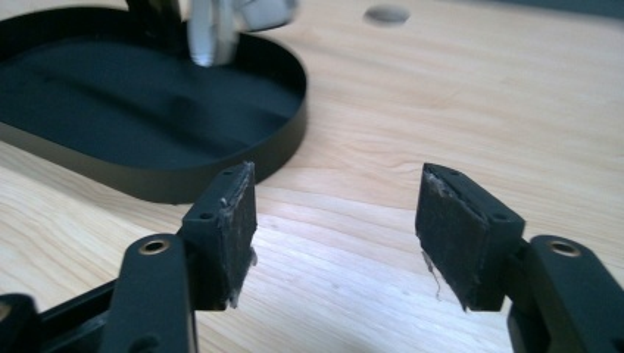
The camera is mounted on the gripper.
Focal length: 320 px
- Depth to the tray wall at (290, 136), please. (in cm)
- about 19.5 cm
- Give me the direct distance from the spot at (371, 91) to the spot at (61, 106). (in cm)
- about 24.3 cm
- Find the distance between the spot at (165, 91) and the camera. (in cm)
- about 25.7 cm
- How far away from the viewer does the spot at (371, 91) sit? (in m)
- about 0.260 m
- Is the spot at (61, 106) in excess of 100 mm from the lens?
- yes
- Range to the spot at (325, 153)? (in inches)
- about 8.4 in
